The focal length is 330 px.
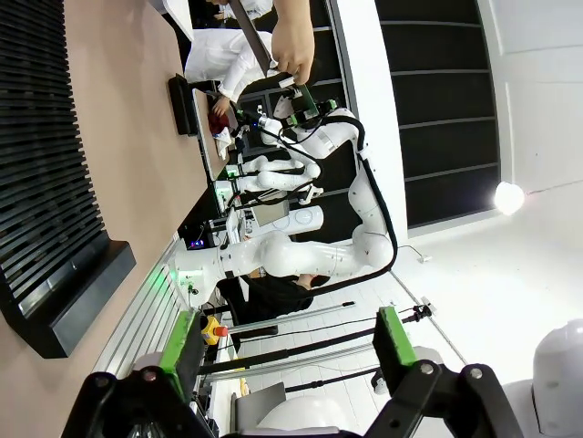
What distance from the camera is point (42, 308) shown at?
0.192m

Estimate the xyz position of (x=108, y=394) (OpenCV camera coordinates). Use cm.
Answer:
(-5.8, 5.4, 8.3)

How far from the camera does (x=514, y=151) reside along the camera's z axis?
4899 mm

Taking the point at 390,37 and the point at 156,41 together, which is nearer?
the point at 156,41

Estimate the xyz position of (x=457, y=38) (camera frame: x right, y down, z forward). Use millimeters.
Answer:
(2860, -3175, 4541)

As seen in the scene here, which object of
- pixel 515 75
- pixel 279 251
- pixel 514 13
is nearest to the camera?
pixel 279 251

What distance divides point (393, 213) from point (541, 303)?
8.985 feet

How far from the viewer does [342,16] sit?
4.072 metres

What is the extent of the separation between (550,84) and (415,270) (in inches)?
143.55

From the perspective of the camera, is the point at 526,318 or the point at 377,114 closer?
the point at 526,318

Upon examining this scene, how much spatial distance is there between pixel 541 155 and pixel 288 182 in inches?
184.39

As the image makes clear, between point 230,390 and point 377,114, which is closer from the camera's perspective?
point 230,390

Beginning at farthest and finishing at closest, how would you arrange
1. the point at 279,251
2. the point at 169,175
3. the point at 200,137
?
the point at 200,137, the point at 279,251, the point at 169,175

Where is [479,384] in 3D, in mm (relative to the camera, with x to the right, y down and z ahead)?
(62, 53, 88)

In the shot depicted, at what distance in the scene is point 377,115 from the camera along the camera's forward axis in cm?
464.7

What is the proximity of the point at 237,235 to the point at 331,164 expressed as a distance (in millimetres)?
3174

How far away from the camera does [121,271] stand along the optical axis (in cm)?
31.2

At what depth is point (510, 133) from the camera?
4.846 m

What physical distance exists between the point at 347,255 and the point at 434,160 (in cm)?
498.2

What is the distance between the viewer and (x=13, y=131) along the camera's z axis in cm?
18.7

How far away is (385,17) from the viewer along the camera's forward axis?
4395mm

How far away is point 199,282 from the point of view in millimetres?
1035

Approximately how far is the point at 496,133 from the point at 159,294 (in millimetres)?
6321
